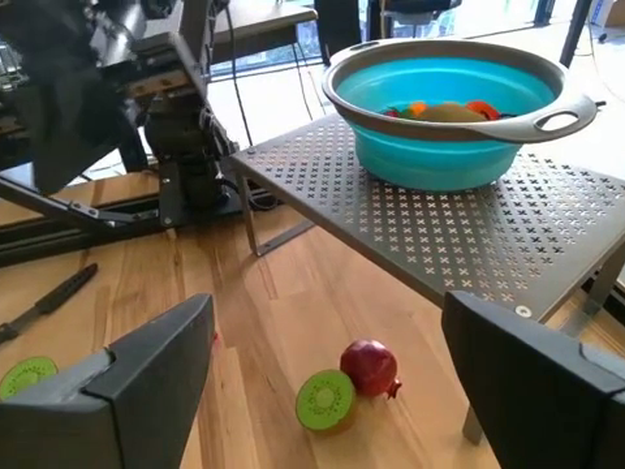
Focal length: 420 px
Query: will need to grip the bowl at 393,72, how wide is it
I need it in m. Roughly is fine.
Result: 0.17 metres.
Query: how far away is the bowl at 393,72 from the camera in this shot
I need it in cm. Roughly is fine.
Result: 43 centimetres.
